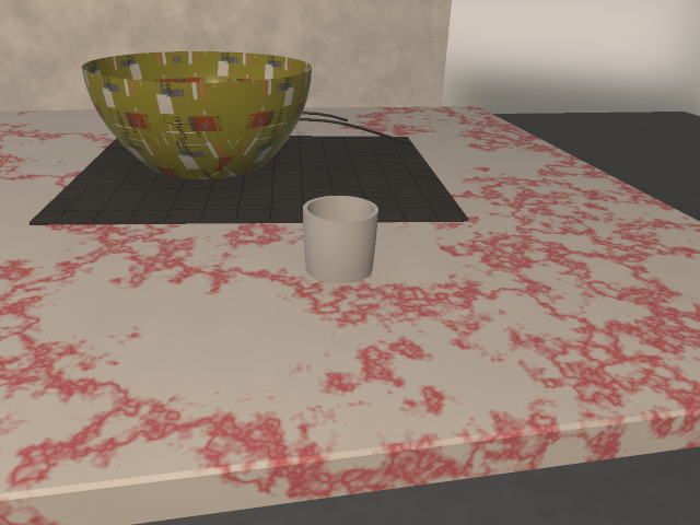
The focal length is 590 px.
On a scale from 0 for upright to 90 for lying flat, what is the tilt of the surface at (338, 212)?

around 1°

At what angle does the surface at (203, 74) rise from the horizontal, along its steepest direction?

around 77°

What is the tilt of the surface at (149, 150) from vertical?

around 34°

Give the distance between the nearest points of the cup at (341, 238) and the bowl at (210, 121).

around 16 cm

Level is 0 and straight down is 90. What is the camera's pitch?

around 26°

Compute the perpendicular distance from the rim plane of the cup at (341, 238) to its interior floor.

around 4 cm

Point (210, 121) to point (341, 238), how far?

around 22 cm

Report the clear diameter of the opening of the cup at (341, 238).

around 5 cm

